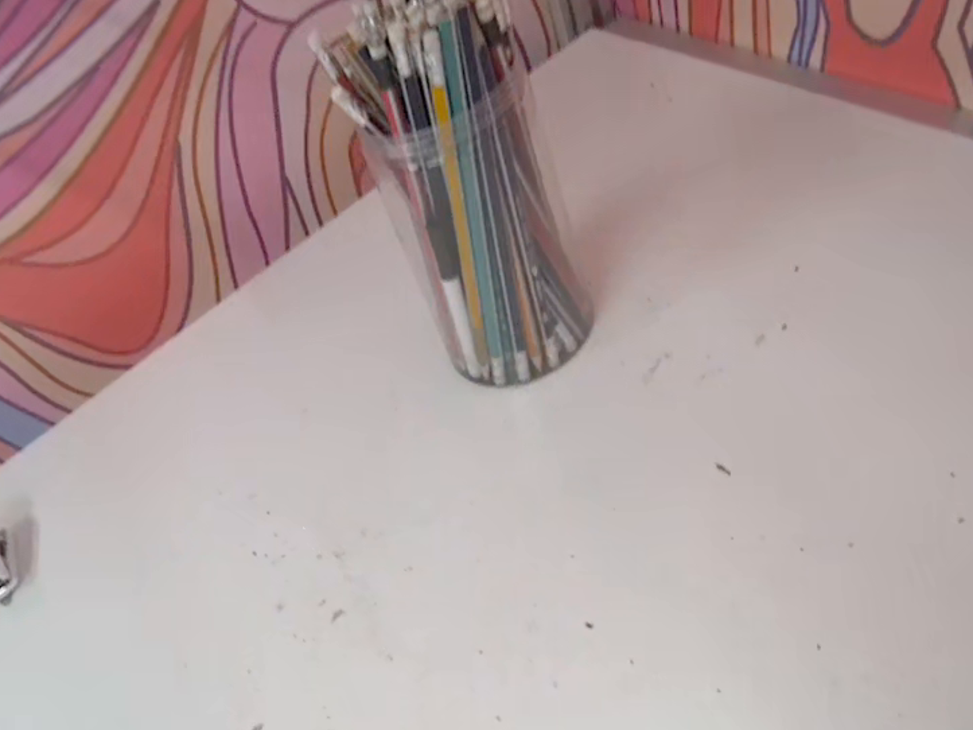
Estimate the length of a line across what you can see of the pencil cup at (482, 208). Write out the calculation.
Real span ≈ 14.1 cm
Edge pixels: (447, 119), (548, 372)
Span in the image = √((548 - 447)² + (372 - 119)²) = 272 px
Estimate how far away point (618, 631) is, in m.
0.378
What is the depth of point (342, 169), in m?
0.728
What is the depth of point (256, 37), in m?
0.655
